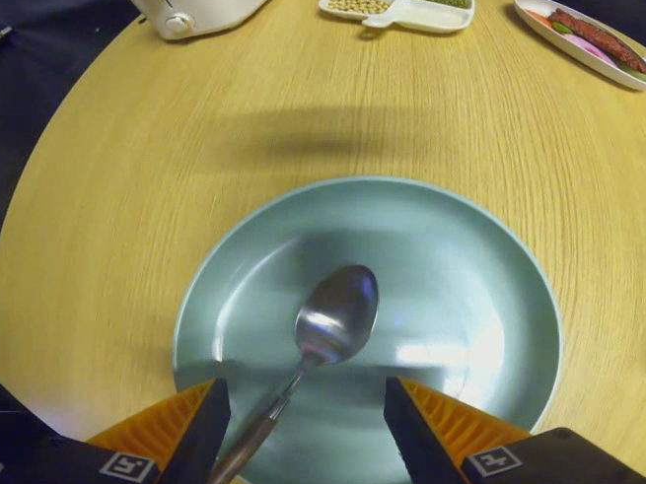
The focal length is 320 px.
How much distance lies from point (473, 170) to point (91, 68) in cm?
56.6

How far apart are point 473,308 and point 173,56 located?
0.413 meters

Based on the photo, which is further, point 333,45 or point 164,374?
point 333,45

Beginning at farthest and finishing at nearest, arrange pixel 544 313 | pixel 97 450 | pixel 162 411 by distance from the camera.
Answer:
pixel 544 313, pixel 162 411, pixel 97 450

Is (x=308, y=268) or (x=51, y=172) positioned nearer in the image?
(x=308, y=268)

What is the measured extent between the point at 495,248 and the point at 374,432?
0.137 meters

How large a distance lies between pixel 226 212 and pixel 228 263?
0.055 m

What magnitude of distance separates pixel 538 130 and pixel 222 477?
0.334 metres

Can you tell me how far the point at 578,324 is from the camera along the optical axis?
6.12 inches

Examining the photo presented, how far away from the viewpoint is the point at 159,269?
211mm

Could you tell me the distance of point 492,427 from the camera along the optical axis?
8.4cm

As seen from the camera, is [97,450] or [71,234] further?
[71,234]

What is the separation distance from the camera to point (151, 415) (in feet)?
0.307

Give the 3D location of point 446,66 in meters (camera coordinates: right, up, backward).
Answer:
(0.107, 0.175, -0.225)

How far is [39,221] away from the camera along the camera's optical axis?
10.02 inches

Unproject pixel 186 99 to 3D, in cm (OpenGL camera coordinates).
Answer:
(-12.5, 15.8, -25.8)

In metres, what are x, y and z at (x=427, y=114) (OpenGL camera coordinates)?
(0.077, 0.108, -0.212)

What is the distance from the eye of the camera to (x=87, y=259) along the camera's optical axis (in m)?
0.226

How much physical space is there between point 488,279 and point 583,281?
8.1 centimetres

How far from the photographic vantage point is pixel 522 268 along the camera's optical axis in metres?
0.152

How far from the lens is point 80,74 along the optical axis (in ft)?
1.733

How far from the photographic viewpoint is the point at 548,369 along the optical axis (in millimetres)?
129

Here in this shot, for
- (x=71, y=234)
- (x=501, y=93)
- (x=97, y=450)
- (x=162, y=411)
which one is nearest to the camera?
(x=97, y=450)
